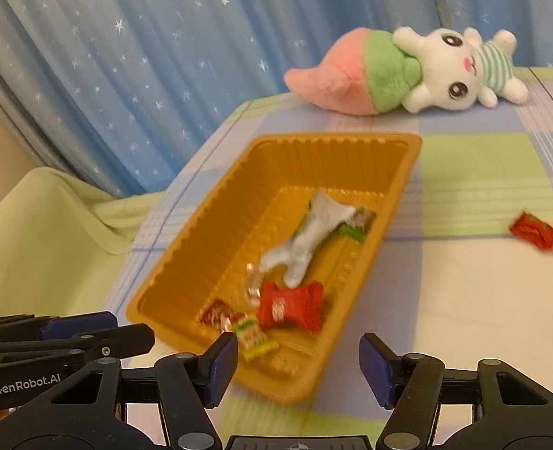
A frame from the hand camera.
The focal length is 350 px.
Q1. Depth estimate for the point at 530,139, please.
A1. 0.339 meters

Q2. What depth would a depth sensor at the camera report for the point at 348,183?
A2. 0.388 meters

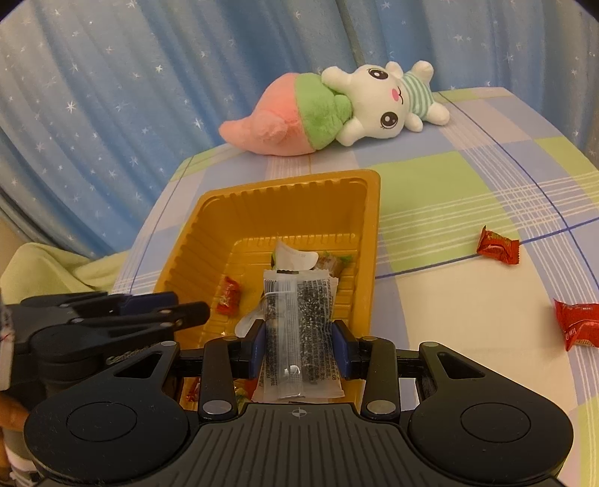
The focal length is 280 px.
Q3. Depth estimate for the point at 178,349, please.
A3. 0.085 meters

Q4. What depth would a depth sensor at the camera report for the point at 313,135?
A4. 0.366 meters

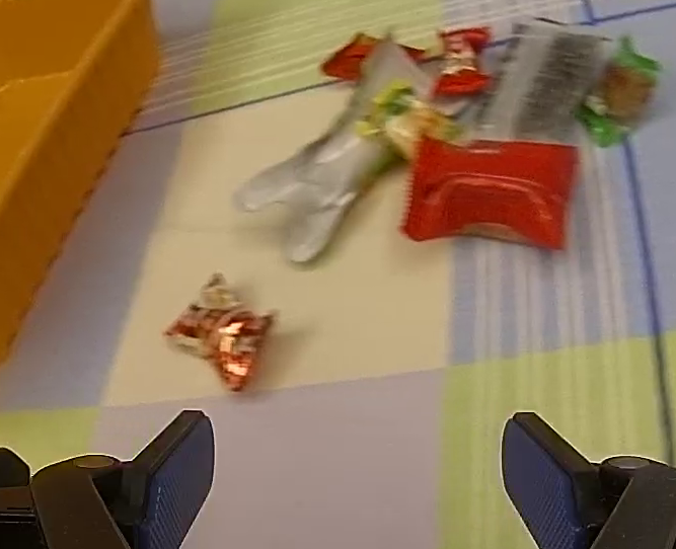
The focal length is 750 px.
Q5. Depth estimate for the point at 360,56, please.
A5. 0.355 meters

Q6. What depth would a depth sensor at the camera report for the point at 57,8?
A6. 0.442 meters

